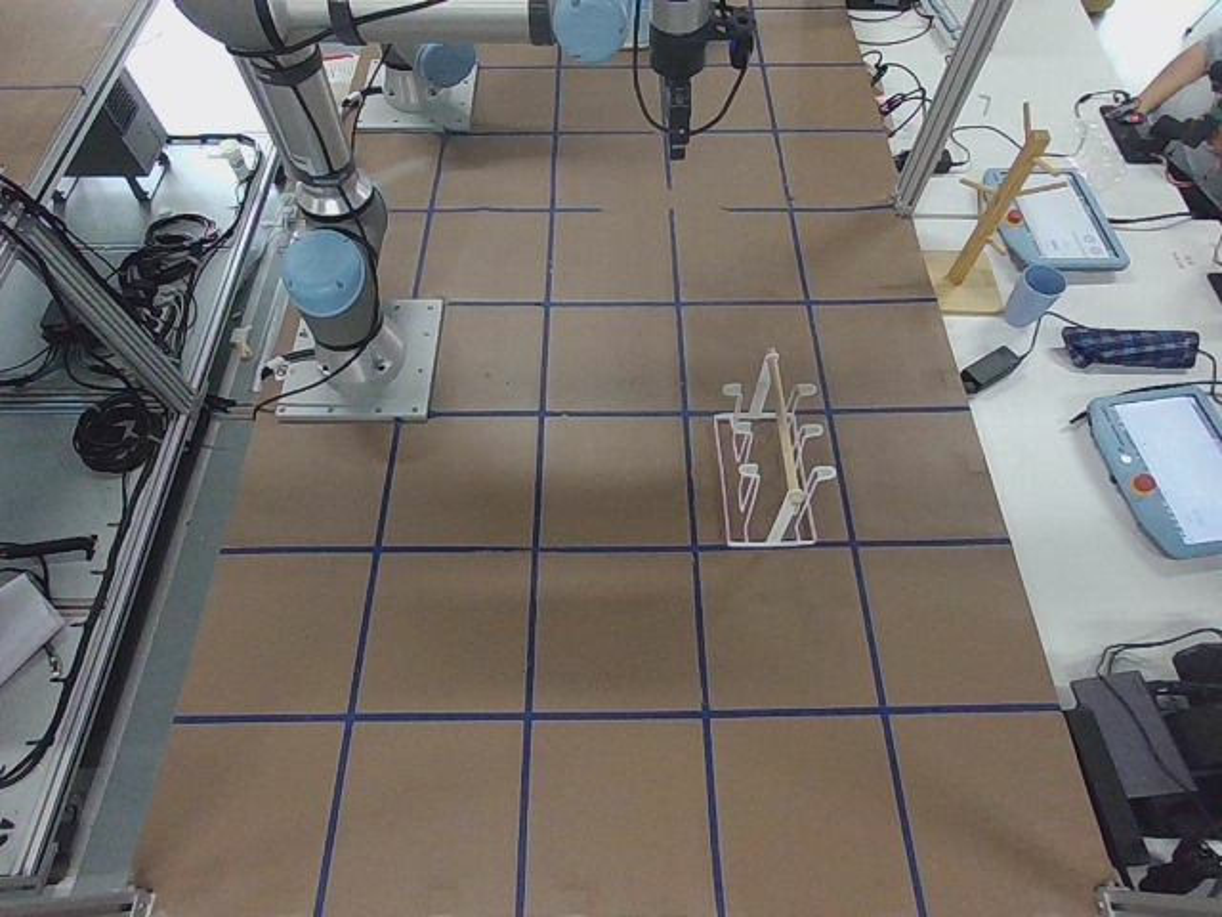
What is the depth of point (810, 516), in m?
1.08
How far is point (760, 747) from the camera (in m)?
0.92
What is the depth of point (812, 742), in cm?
92.7
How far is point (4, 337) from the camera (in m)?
2.07
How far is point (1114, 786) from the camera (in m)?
0.89
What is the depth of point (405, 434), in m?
1.16
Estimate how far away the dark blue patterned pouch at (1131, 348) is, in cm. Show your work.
Endpoints: (1067, 347), (1195, 350)
Real size ≈ 23.2 cm
Size in the image = √((1195 - 1067)² + (350 - 347)²) = 128 px
Focal length ≈ 700 px
Depth = focal length × real size / size in the image = 700 × 23.2 / 128 = 126.9 cm
